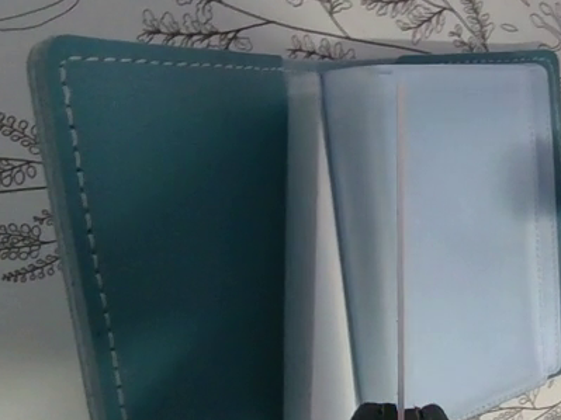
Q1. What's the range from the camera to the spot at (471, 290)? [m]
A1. Approximately 0.160 metres.

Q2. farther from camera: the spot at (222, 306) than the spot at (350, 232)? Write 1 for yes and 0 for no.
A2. 0

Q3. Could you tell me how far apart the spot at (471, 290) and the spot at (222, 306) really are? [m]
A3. Approximately 0.075 metres.

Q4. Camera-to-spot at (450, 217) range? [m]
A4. Approximately 0.154 metres.

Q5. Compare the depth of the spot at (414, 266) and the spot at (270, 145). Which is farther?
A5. The spot at (414, 266).

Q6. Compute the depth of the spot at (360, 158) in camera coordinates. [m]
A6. Approximately 0.142 metres.

